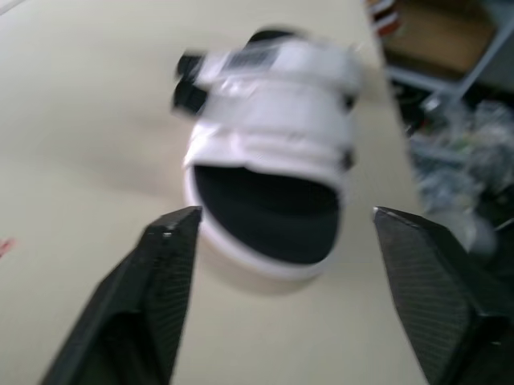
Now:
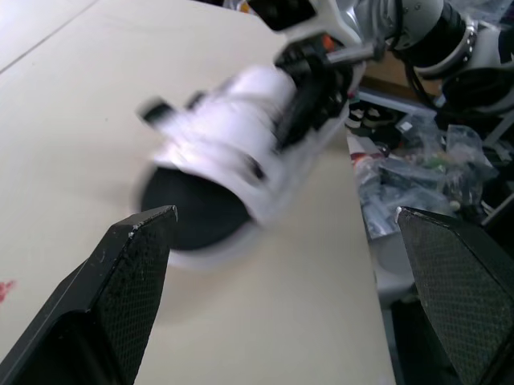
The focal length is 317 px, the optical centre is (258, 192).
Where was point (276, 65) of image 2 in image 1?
moved
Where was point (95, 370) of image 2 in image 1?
on the gripper
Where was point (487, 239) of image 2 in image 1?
on the gripper
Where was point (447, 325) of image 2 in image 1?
on the gripper
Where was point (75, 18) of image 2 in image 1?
out of view
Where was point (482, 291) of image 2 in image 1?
on the gripper
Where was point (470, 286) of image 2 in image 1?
on the gripper
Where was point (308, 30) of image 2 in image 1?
out of view
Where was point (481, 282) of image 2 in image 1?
on the gripper
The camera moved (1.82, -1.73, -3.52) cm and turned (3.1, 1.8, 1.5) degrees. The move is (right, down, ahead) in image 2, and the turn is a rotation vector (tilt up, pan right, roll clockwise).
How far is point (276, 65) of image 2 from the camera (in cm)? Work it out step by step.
In image 1: it moved, so can't triangulate
Depth by eye ~ 23.3 cm
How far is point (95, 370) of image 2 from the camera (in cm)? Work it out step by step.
In image 1: it moves with the camera, so can't triangulate
Depth by eye ~ 5.9 cm
